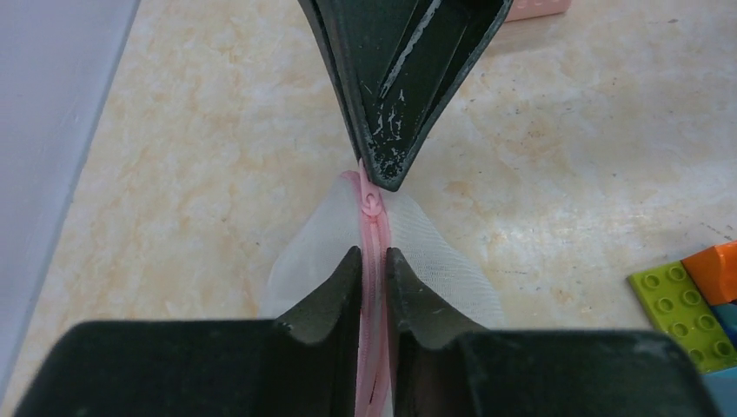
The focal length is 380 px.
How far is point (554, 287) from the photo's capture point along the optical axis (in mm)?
272

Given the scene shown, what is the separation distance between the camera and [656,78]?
310 millimetres

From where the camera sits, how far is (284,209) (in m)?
0.350

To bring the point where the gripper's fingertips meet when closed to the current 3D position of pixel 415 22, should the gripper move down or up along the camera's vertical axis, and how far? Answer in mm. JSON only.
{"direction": "up", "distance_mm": 84}

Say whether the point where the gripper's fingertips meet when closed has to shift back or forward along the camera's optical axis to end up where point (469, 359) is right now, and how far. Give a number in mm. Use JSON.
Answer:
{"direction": "back", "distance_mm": 112}

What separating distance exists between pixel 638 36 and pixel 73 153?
2.021 feet

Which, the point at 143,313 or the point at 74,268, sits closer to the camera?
the point at 143,313

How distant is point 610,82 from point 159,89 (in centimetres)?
48.5

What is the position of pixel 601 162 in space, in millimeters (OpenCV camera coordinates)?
(181, -37, 296)

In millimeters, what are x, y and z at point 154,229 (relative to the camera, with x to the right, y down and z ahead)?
(-223, 22, 378)

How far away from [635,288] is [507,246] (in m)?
0.088

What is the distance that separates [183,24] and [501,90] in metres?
0.418

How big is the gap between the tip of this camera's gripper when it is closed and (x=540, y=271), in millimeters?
181

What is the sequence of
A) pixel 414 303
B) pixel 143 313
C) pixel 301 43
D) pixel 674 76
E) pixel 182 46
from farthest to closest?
pixel 182 46 > pixel 301 43 > pixel 143 313 > pixel 674 76 > pixel 414 303

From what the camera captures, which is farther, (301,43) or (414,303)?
(301,43)

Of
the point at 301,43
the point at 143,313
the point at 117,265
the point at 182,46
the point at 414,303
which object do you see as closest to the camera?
the point at 414,303

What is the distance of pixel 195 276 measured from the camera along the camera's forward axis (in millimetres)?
346

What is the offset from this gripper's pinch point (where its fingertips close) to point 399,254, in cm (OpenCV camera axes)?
(0.9, -0.3, -1.3)

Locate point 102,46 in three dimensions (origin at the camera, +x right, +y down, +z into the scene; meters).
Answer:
(-0.369, -0.219, 0.502)

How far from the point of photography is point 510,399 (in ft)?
0.097

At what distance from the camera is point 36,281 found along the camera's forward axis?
394mm

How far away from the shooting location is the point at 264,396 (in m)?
0.033

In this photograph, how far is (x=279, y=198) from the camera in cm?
35.5

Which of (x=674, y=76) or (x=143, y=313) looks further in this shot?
(x=143, y=313)

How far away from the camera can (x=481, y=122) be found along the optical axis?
1.095ft

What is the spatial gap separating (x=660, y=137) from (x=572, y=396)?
1.125ft

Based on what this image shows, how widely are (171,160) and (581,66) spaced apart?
0.419 m
